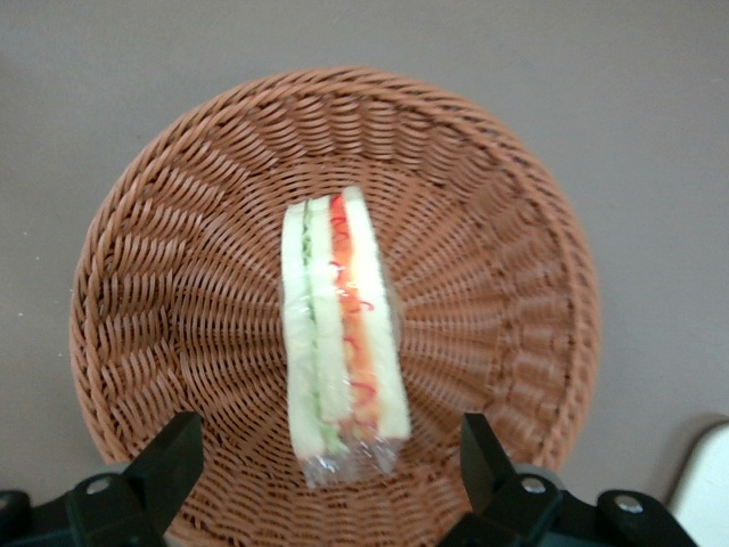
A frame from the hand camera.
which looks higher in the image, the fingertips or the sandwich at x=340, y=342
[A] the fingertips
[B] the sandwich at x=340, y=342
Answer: B
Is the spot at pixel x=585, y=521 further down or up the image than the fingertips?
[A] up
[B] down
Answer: B
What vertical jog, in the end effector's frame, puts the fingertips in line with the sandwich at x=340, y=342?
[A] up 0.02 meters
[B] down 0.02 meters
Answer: A
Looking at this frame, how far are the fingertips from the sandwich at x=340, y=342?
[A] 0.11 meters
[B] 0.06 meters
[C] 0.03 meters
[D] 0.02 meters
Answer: C
